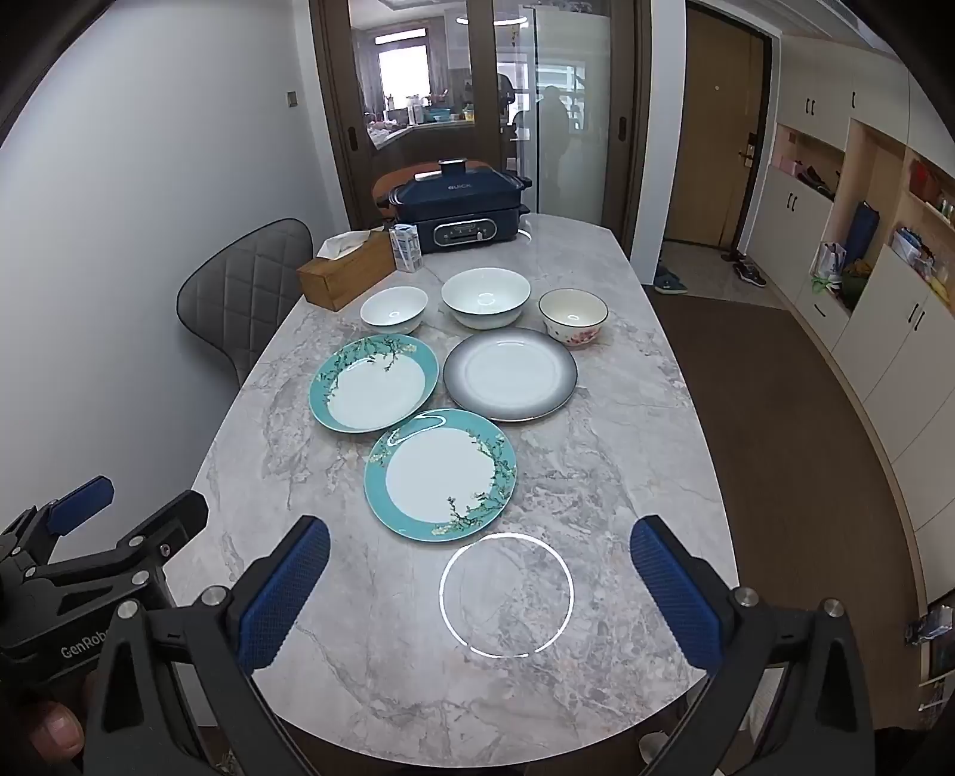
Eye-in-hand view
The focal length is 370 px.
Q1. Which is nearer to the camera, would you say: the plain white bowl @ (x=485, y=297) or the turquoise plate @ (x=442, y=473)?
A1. The turquoise plate.

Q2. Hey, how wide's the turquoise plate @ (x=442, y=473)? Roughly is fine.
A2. 23 cm.

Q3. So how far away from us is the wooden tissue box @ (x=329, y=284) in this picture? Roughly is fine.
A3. 83 cm.

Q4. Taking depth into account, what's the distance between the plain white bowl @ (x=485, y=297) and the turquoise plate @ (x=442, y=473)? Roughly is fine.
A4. 48 cm.

